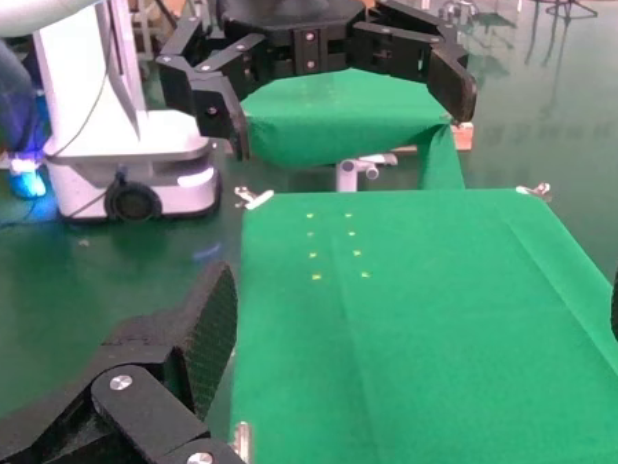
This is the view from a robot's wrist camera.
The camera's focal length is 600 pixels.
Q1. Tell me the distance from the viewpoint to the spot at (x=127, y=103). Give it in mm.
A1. about 1786 mm

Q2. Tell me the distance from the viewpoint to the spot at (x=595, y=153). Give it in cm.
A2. about 222.1 cm

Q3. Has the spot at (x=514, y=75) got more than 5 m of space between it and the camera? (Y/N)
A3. N

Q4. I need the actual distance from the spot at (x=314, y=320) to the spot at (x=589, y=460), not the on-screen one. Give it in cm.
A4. about 36.9 cm

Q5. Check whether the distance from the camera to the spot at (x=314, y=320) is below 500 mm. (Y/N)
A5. N

